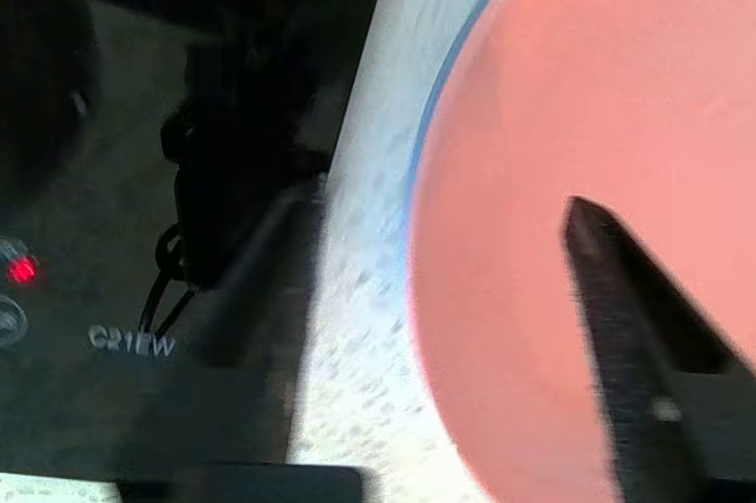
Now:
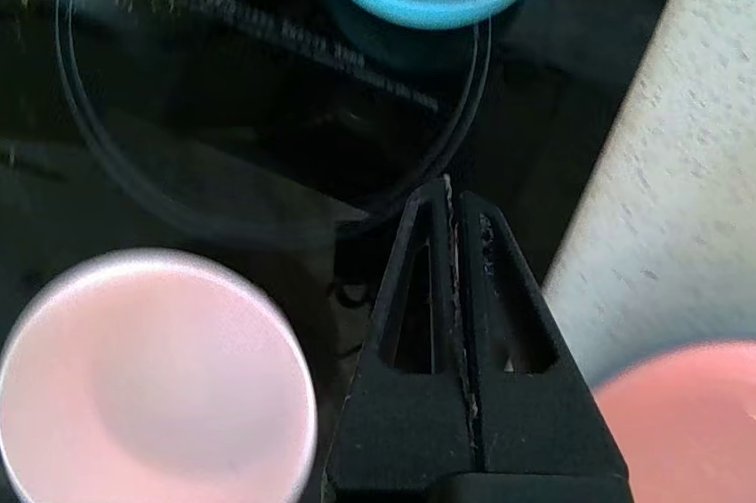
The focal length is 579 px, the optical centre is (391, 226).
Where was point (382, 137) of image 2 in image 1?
out of view
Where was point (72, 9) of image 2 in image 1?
out of view
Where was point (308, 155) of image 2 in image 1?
out of view
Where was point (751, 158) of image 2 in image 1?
out of view
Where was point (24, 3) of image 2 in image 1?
out of view
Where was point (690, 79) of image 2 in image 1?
out of view
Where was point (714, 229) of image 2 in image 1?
out of view
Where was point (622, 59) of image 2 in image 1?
out of view
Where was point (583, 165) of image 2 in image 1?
out of view
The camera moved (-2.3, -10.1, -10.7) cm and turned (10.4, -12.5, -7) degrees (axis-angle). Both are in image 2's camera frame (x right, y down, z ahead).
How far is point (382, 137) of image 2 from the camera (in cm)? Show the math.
Same point in image 1: out of view, so can't triangulate
Depth ≈ 26.9 cm
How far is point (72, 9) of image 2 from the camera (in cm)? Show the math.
Same point in image 1: out of view, so can't triangulate
Depth ≈ 26.1 cm
